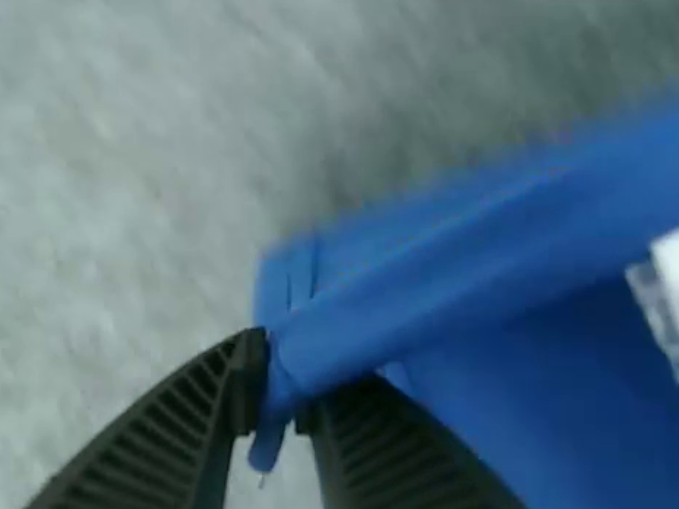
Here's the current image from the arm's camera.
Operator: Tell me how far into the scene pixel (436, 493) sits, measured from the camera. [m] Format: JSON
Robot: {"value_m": 0.090}
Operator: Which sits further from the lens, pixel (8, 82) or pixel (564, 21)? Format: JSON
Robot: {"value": "pixel (8, 82)"}
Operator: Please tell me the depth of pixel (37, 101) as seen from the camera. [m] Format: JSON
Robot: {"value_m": 0.207}
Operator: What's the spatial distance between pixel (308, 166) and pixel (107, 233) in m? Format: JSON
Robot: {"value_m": 0.066}
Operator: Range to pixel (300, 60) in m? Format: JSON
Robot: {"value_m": 0.189}
